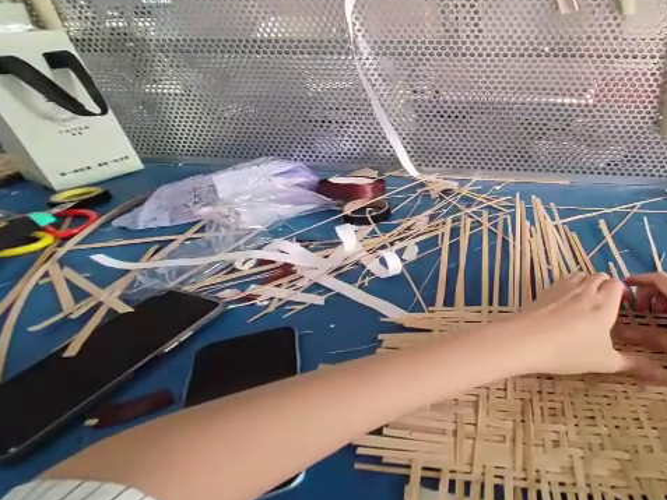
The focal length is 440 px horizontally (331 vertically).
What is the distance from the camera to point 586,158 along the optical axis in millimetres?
588

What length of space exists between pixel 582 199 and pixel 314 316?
0.39 meters

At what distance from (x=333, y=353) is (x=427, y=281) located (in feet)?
0.40

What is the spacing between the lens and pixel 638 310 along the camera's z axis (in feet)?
1.17

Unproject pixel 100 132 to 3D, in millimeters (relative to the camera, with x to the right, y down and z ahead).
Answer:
(-347, -250, 795)

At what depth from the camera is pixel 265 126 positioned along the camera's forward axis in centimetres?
77.9

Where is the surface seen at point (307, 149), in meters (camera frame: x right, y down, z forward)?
(-0.044, -0.224, 0.761)

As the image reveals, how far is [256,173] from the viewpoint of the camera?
0.62 metres

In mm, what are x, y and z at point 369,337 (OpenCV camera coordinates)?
(33, 95, 404)

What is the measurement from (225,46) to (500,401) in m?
0.75

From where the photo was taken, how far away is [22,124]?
28.93 inches

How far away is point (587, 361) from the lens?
0.28 m

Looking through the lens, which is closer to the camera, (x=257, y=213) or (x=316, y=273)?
(x=316, y=273)

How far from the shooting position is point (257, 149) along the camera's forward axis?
0.81 m

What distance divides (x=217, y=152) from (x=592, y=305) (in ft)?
2.38

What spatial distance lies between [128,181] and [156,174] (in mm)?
42

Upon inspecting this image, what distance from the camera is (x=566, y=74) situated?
545 millimetres

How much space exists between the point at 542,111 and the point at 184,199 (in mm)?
532

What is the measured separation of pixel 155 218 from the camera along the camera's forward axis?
0.66 m
